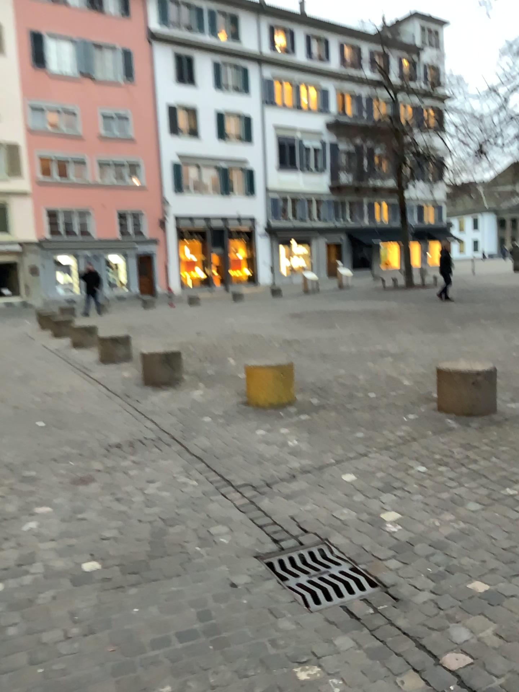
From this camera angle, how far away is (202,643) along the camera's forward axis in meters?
2.09

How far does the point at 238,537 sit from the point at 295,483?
29.8 inches

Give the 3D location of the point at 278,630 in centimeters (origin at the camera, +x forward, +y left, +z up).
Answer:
(218, -8, -110)

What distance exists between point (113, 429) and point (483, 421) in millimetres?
3012

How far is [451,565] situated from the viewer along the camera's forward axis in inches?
101

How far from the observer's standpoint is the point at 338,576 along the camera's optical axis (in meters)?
2.56

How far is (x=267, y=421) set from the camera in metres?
4.84

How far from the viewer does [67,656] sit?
204 cm

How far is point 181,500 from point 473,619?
5.86 ft

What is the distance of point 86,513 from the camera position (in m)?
3.24

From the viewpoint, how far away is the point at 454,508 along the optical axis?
3096mm

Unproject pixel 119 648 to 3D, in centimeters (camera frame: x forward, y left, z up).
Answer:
(207, 50, -112)

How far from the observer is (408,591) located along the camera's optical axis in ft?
7.86

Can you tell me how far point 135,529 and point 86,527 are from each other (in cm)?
27

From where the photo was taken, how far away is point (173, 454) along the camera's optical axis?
4.28 metres

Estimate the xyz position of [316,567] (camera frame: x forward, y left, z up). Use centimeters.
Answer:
(264, -27, -105)
